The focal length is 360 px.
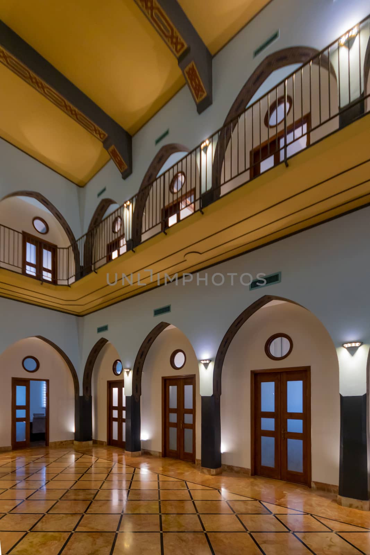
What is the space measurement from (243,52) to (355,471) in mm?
7588

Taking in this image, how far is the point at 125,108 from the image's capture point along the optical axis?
379 inches

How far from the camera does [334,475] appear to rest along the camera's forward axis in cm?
609

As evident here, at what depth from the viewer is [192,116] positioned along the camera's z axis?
27.1ft

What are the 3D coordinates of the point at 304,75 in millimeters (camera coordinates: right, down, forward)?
(2265, -3814, 6871)

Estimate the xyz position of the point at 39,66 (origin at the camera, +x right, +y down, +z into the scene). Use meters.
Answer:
(-3.38, -4.91, 8.47)

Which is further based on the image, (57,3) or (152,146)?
(152,146)

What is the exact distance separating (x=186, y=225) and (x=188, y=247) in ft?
2.68

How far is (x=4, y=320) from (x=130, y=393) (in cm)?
413

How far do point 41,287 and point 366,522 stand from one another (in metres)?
8.63

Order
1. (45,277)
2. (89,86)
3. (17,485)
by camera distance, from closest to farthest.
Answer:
(17,485) < (89,86) < (45,277)

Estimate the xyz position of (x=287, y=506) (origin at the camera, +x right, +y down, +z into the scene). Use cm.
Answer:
(155, 346, 550)

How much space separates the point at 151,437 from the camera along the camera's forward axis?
9.98m

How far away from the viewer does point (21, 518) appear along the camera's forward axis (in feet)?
16.9

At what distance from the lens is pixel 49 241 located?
1216 centimetres

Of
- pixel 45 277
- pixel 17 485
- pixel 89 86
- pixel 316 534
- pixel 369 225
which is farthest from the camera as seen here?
pixel 45 277

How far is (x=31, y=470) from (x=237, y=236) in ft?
22.3

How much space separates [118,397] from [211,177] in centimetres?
750

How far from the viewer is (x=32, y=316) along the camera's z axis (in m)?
11.0

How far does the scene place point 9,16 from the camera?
7703 millimetres

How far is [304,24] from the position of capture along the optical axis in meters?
6.05

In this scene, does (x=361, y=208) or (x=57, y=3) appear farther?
(x=57, y=3)

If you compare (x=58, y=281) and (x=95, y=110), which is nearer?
(x=95, y=110)
